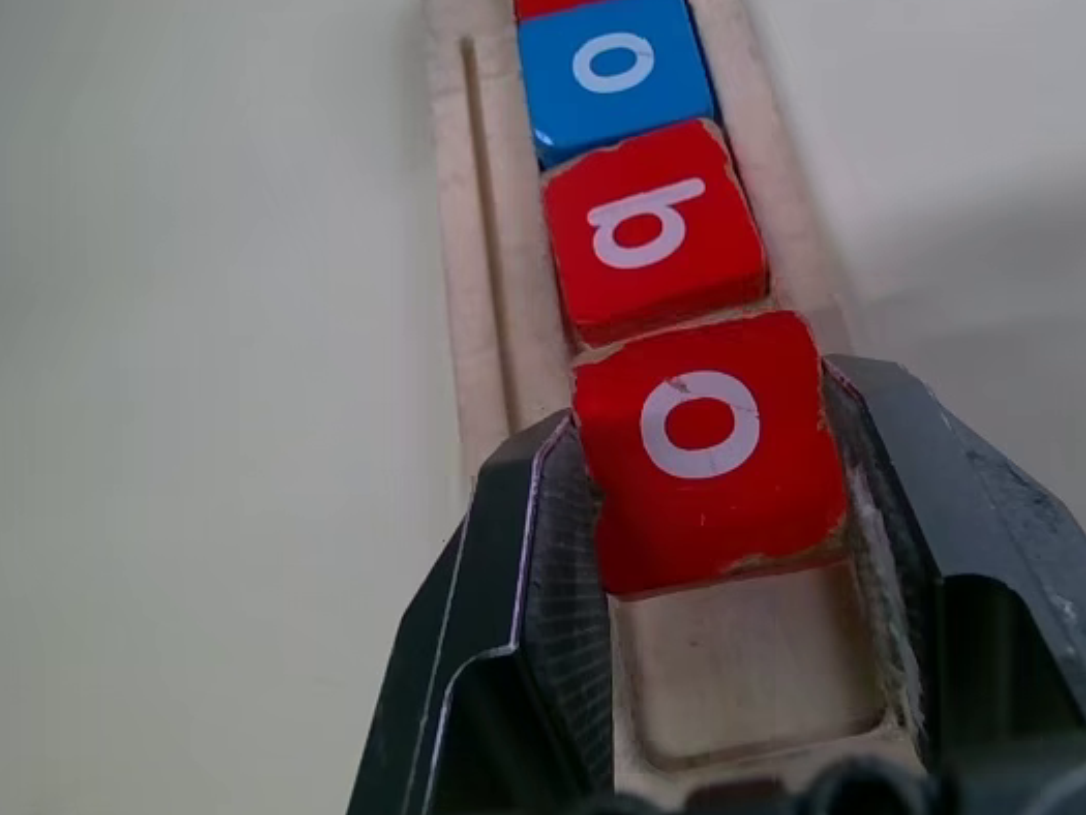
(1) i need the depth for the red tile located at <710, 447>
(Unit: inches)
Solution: 3.7in
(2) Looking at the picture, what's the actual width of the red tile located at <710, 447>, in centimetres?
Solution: 2.7cm
